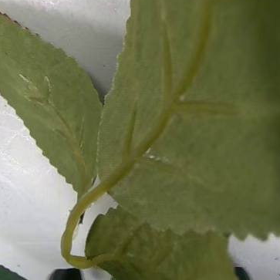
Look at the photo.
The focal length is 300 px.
which one closer to camera, the surface at (77, 262) or the surface at (96, 114)? Reply in plain English.
The surface at (96, 114).
Measure how far the surface at (28, 253) and the surface at (129, 120) are from each other. Reply in plain English.
It comes to 2.6in.
I want to know how far the surface at (15, 58) is from the camera. Reply in plain English.
3.2in.
The surface at (23, 202): less than 2in from camera? Write 1 for yes and 0 for no.
0
Depth to the surface at (28, 253), please. Reply in plain English.
It's 4.3in away.
What's the distance to the surface at (44, 133) from the camera position? Reply in plain English.
About 3.6in from the camera.
Tell me the distance between the surface at (23, 202) and the surface at (15, 58). Reply in plain English.
Roughly 1.8in in a straight line.
